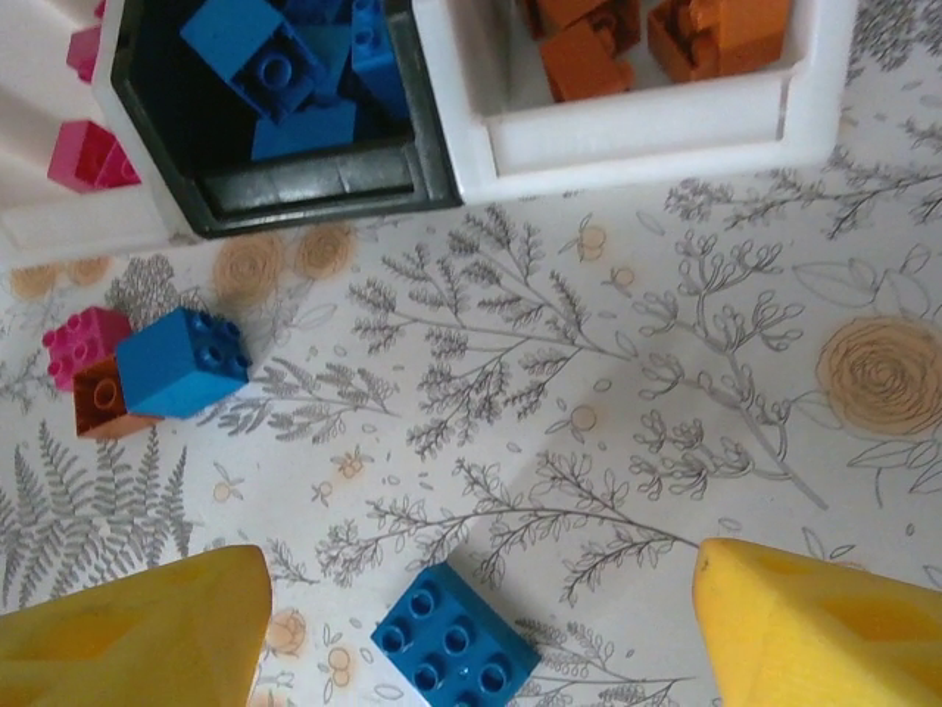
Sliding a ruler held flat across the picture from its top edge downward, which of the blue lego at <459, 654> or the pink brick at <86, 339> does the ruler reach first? the pink brick
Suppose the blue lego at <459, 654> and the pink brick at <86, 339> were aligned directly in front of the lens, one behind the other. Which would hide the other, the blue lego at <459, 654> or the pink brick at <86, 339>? the blue lego
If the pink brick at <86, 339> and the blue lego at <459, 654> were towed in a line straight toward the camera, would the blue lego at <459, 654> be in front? yes
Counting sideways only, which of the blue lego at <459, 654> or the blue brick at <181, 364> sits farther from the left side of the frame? the blue lego
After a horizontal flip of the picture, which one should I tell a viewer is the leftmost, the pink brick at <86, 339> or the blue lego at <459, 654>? the blue lego
